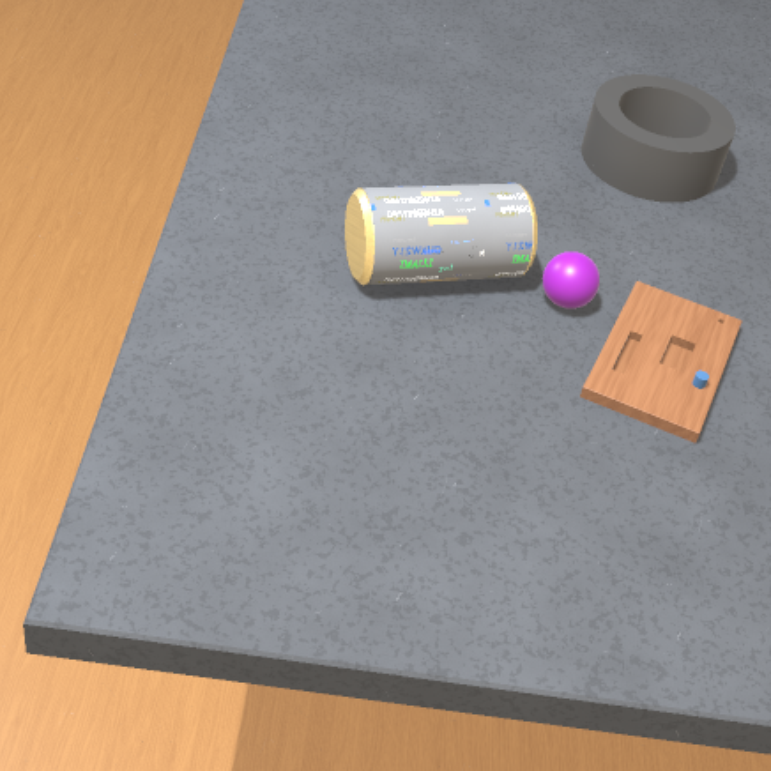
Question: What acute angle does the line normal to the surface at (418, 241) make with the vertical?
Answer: 60 deg

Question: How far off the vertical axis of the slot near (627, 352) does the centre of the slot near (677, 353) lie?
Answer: 4 cm

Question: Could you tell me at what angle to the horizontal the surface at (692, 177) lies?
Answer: 90 deg

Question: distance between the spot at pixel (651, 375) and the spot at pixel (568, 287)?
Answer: 8 cm

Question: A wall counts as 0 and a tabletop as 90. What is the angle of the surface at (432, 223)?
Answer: 51 deg

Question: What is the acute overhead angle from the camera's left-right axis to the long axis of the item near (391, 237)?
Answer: 14 deg

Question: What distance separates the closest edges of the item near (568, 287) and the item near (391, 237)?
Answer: 1 cm

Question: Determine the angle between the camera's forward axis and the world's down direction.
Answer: 46 deg

